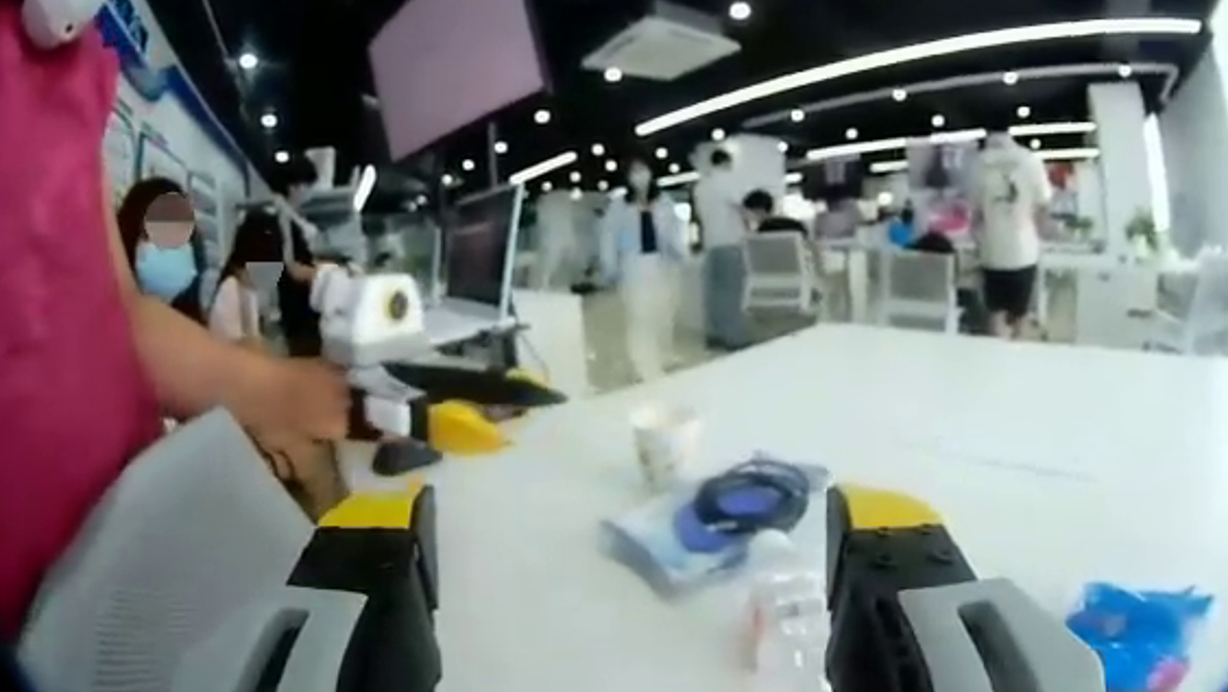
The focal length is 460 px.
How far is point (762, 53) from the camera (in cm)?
388.6
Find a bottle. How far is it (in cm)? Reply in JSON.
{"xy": [788, 621], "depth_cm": 19.8}
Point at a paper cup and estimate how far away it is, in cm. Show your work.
Location: (668, 431)
Endpoints: (638, 450), (699, 440)
Size in the image = √((699 − 638)² + (450 − 440)²) = 62 px
Physical size ≈ 6.2 cm
Depth = focal length × physical size / size in the image = 460 × 6.2 / 62 = 46.0 cm
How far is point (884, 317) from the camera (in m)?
2.463
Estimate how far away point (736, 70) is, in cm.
427.7
